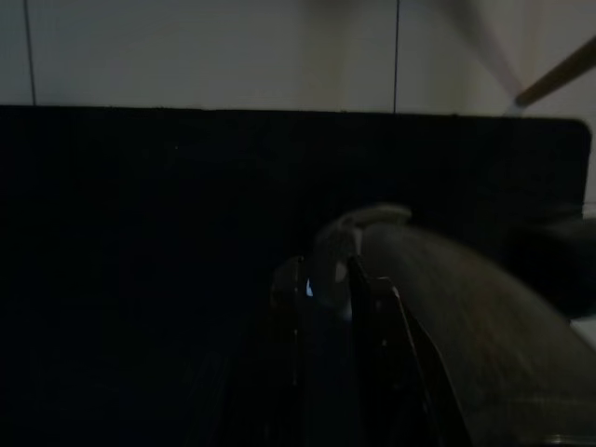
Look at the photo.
Prompt: From where this photo was taken, how far away is the point at (283,271) in cm? Format: JSON
Response: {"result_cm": 10.3}

Prompt: The point at (325,120) is how far from the camera in cm? Format: JSON
Response: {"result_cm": 49.9}

Prompt: From the camera, how far is the point at (230,197) in cm? Format: JSON
Response: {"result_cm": 49.5}

Prompt: Tell me how far it is between the point at (137,83) and the point at (283,271). Give it in cm. Format: JSON
Response: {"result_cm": 46.0}

Prompt: If I'm looking through this camera, how far away is the point at (137,83) in cm? Format: JSON
Response: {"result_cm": 47.3}

Prompt: Distance of the point at (293,152) from camera < 83 centimeters? Format: JSON
Response: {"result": true}

Prompt: The point at (409,78): more than 28 centimeters from the lens or not? Format: JSON
Response: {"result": true}

